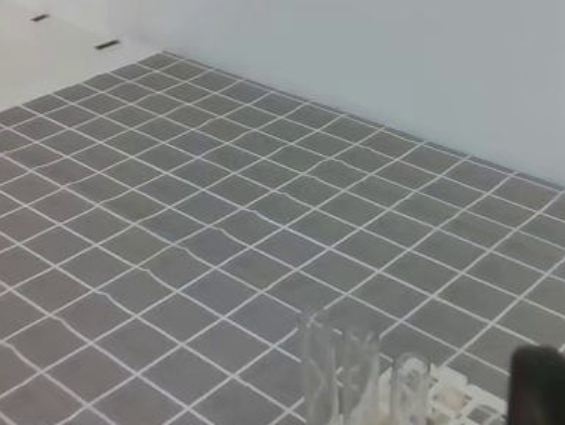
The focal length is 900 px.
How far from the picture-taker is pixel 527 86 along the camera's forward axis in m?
0.769

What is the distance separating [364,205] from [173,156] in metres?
0.195

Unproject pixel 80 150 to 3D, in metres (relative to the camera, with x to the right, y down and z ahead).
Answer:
(-0.191, -0.059, 0.852)

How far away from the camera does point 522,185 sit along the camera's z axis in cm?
78.5

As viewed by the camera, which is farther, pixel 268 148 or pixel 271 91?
pixel 271 91

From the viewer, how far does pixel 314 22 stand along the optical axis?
0.903 m

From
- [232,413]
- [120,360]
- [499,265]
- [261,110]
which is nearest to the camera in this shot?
[232,413]

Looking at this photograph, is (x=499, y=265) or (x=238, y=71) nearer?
(x=499, y=265)

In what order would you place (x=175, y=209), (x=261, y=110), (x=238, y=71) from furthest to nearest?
(x=238, y=71) → (x=261, y=110) → (x=175, y=209)

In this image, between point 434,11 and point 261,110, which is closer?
point 434,11

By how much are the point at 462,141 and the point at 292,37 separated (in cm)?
21.5

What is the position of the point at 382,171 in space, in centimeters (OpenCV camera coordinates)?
(9.0, -3.7, 81.1)

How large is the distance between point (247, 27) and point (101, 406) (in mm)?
532

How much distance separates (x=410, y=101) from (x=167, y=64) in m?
0.319

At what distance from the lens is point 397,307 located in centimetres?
63.2

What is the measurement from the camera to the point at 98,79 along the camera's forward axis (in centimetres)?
100.9

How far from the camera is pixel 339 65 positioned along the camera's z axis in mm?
903

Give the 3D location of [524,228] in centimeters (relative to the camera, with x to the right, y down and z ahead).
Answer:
(19.4, 1.3, 72.3)

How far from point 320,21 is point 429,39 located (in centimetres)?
12.9

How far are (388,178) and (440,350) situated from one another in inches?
9.43

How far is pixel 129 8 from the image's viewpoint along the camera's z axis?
1.095m

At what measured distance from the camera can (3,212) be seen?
751mm

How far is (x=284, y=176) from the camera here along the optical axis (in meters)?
0.801
